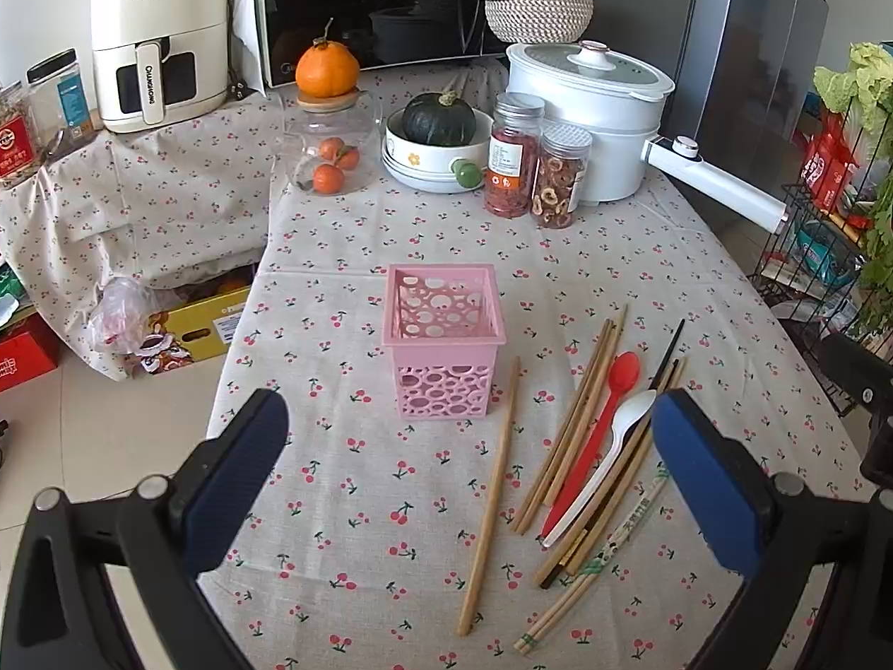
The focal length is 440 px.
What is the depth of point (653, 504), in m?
0.27
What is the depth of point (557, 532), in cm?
25.4
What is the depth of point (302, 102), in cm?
48.7
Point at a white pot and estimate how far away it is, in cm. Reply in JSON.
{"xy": [590, 121], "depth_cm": 48.5}
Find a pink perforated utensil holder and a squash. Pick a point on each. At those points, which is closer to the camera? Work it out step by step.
Pink perforated utensil holder: pixel (444, 345), depth ~ 26.3 cm
Squash: pixel (438, 136), depth ~ 53.5 cm
Comparison: 26.3 < 53.5
Closer to the camera: pink perforated utensil holder
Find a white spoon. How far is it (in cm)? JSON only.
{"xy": [611, 452], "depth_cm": 30.0}
